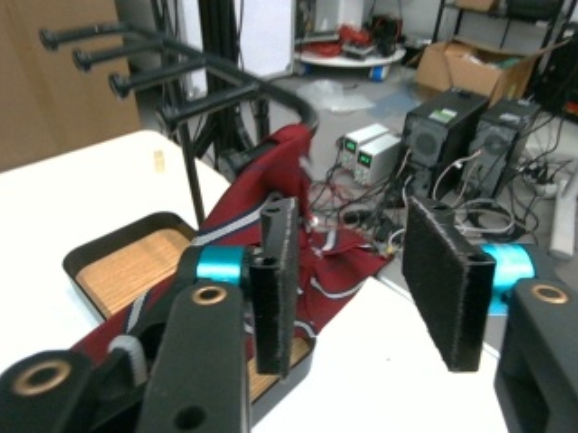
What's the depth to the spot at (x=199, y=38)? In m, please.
About 1.21 m.
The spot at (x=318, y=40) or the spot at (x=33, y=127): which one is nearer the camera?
The spot at (x=33, y=127).
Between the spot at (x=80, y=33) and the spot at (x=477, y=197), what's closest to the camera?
The spot at (x=80, y=33).
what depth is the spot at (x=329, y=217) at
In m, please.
About 1.45 m.
